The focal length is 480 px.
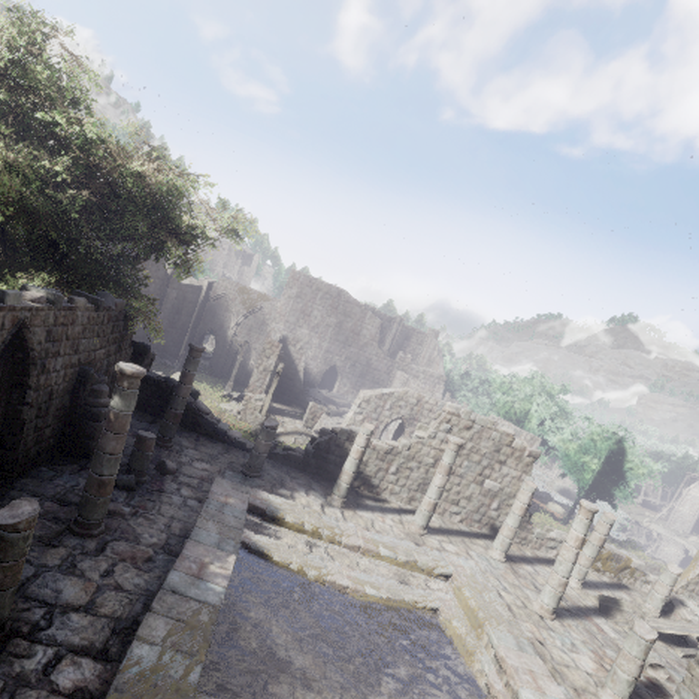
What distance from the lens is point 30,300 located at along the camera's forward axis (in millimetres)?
10133

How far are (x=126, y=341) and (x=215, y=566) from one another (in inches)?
376

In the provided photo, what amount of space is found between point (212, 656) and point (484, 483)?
15350mm

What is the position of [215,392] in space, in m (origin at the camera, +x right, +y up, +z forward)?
(-10.91, -3.57, 38.12)

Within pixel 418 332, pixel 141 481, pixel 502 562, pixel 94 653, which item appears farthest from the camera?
pixel 418 332

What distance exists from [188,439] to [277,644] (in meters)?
10.7

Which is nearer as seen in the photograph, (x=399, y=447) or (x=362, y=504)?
(x=362, y=504)

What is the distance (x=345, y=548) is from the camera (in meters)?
14.9

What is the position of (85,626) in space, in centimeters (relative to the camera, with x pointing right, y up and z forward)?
(-461, -486, 777)

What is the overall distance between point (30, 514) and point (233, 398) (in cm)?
3089

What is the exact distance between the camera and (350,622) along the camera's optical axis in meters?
11.5

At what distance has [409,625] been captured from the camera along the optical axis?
40.6 feet

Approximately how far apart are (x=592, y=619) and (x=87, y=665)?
661 inches

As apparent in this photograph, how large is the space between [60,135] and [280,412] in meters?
25.7

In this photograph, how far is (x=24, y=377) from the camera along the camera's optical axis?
10604 mm

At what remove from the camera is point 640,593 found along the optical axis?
22.0 metres

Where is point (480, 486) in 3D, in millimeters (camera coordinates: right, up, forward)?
(5801, -6179, 21346)

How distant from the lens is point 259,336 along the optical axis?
5078cm

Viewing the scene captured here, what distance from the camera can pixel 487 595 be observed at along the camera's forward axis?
571 inches

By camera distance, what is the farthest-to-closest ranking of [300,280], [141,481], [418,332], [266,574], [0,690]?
[418,332] > [300,280] > [141,481] > [266,574] > [0,690]

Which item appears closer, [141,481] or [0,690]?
[0,690]

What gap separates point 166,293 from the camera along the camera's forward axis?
43.6 m

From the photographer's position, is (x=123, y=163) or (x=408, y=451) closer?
(x=123, y=163)
